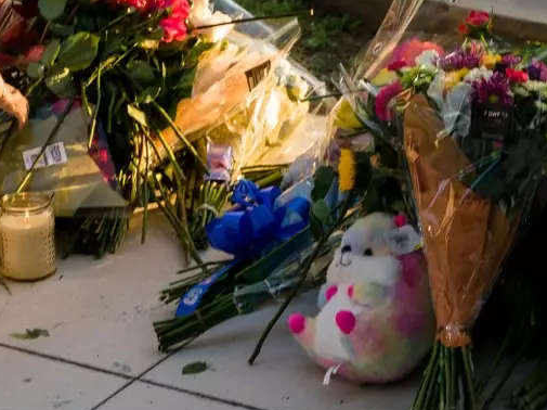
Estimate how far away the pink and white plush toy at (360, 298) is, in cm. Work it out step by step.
Edge pixels: (370, 213), (370, 383)
True size: about 30.9 cm
Size in pixels = 383 - 213 = 170 px
Focal length: about 1920 px
Depth = focal length * true size / size in pixels = 1920 * 30.9 / 170 = 349.0 cm
